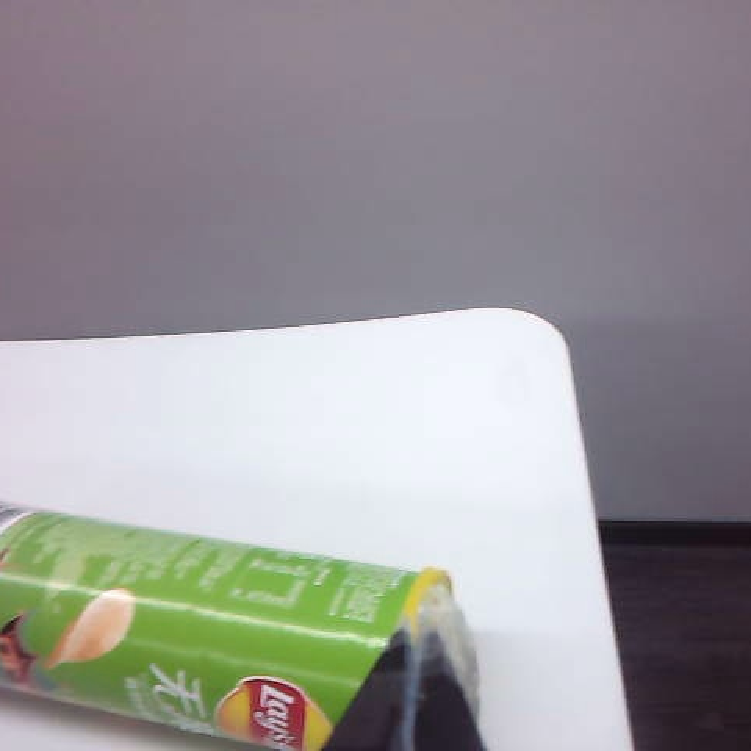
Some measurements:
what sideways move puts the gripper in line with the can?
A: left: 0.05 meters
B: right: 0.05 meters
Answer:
A: left: 0.05 meters
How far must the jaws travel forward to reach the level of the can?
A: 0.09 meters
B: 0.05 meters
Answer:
A: 0.09 meters
